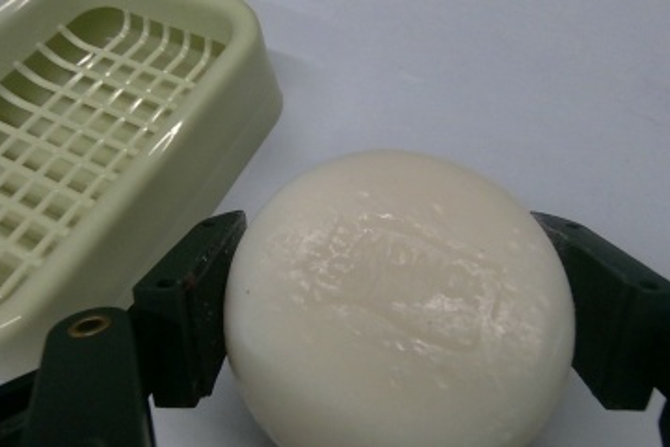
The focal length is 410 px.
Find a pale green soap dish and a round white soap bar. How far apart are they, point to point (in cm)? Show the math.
Pale green soap dish: at (120, 95), depth ≈ 13.2 cm
Round white soap bar: at (399, 310), depth ≈ 6.5 cm
Offset across the image ≈ 10.0 cm
Depth offset = 13.2 - 6.5 = 6.7 cm
Total distance = √(offset across the image² + depth offset²) = √(10.0² + 6.7²) = 12.0 cm
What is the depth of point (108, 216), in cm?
9.3
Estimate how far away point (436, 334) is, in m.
0.063
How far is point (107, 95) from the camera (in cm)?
13.2
